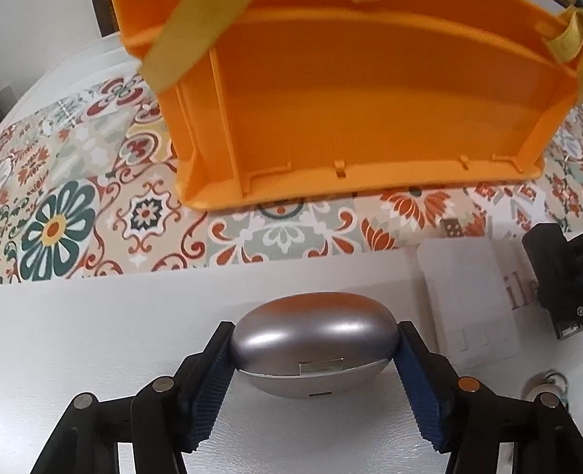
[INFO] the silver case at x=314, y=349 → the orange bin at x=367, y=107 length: 11.9 cm
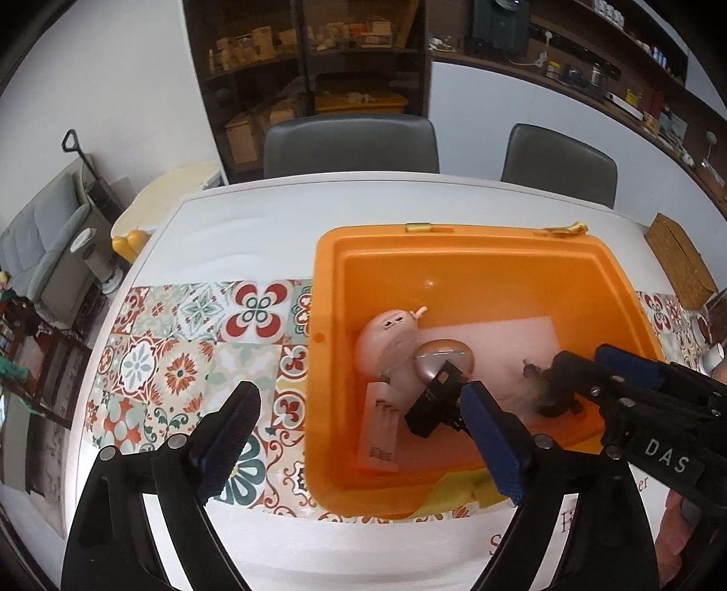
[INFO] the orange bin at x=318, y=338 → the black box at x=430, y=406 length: 12.9 cm
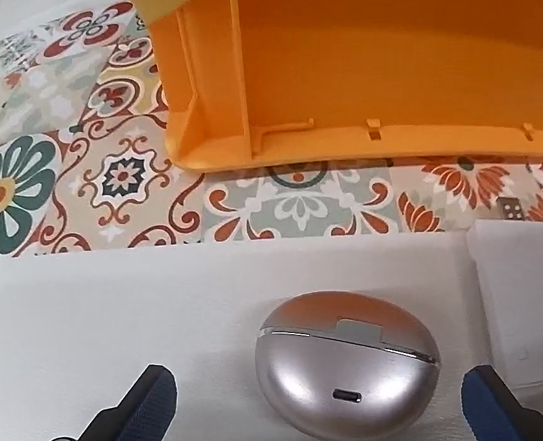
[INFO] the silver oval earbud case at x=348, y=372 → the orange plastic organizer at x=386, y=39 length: 12.6 cm
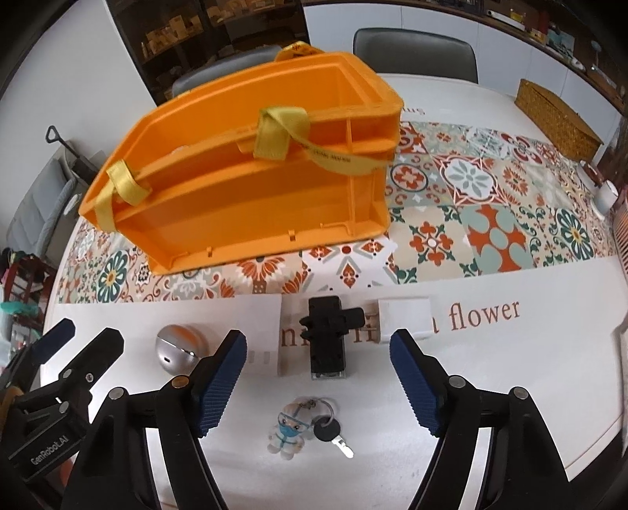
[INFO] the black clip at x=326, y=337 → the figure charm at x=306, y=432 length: 8.7 cm
